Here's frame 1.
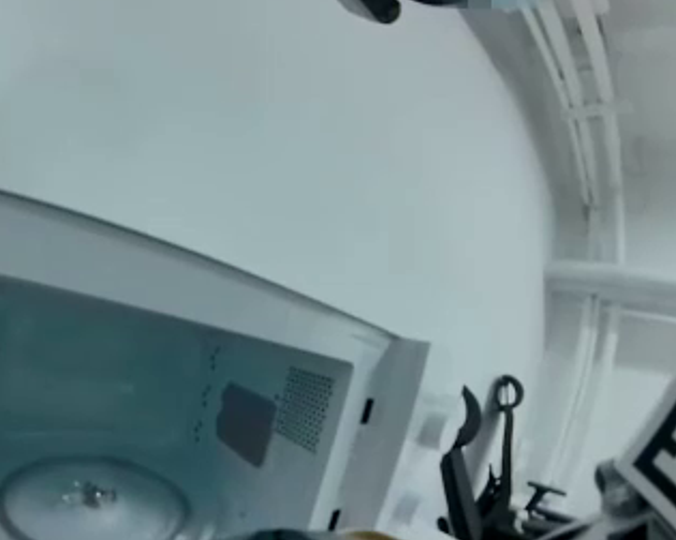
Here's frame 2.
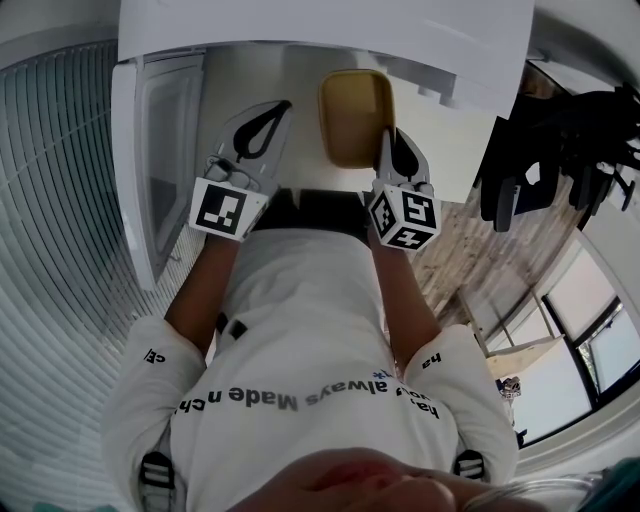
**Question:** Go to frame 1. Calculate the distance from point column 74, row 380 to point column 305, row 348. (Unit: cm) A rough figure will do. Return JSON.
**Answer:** {"answer_cm": 29}

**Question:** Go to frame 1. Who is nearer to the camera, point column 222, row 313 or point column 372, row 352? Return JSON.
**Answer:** {"answer": "point column 222, row 313"}

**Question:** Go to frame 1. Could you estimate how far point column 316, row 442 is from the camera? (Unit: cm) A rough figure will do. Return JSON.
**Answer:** {"answer_cm": 25}

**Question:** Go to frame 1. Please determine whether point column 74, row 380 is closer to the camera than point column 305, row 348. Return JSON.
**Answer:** {"answer": false}

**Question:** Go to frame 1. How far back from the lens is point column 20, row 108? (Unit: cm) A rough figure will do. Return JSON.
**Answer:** {"answer_cm": 30}

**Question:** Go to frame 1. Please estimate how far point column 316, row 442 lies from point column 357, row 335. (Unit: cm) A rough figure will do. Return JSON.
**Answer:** {"answer_cm": 10}

